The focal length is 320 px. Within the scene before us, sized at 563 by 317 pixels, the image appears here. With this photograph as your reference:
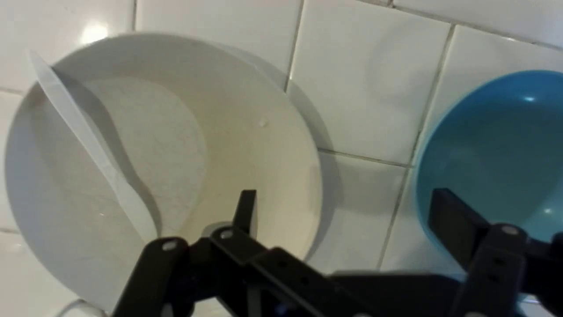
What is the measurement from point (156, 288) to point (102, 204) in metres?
0.192

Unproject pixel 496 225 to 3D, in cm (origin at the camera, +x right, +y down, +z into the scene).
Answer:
(7.8, 2.4, 11.8)

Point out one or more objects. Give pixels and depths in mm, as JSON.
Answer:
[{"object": "counter", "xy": [369, 79], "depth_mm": 244}, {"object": "blue bowl", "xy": [497, 153], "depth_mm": 260}, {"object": "plate", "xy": [259, 150], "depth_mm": 241}, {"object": "white utensil", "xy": [104, 163], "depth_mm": 226}]

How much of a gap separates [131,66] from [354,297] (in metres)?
0.203

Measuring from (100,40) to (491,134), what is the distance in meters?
0.286

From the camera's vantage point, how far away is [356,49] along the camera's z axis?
237mm

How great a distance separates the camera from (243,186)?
0.253m

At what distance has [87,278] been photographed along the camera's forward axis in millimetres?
248

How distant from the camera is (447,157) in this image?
261 mm

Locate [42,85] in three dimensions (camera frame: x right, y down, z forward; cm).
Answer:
(-14.8, -4.6, 19.9)

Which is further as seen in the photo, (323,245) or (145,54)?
(323,245)

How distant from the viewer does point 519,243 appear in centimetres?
10.8

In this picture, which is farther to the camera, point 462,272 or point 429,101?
point 462,272

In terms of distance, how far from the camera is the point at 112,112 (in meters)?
0.228

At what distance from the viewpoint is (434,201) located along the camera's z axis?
0.511 feet

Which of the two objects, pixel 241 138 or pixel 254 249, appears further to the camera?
pixel 241 138

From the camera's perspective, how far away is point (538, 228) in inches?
10.89

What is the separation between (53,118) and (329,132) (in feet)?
0.639
